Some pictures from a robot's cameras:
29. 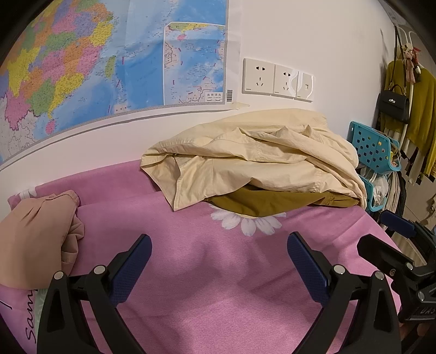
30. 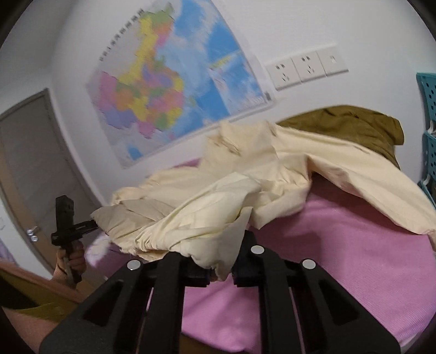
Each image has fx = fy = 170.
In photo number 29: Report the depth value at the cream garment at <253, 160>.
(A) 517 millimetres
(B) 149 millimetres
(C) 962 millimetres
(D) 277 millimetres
(D) 277 millimetres

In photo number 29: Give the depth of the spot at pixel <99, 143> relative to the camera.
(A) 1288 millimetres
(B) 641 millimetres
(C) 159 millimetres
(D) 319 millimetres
(D) 319 millimetres

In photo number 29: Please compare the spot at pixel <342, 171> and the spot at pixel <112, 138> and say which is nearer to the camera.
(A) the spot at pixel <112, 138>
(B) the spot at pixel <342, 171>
(B) the spot at pixel <342, 171>

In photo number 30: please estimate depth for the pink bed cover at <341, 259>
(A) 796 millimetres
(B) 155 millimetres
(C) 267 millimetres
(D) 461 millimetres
(B) 155 millimetres

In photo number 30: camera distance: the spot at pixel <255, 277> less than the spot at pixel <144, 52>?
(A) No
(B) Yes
(B) Yes

